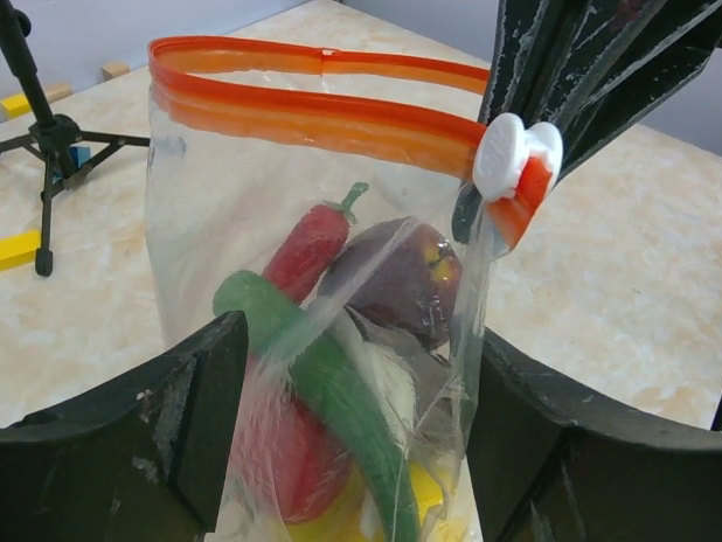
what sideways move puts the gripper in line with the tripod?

25.0 centimeters left

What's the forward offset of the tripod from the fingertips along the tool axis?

About 28.3 centimeters

